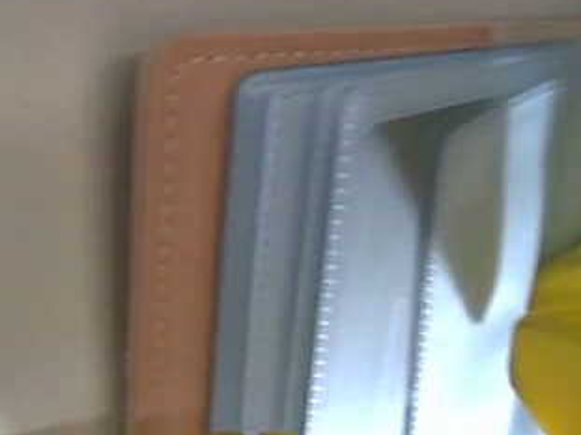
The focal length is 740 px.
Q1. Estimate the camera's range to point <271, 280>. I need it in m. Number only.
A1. 0.105

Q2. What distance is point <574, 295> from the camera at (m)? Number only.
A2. 0.145

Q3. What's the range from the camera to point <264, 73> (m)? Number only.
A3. 0.096

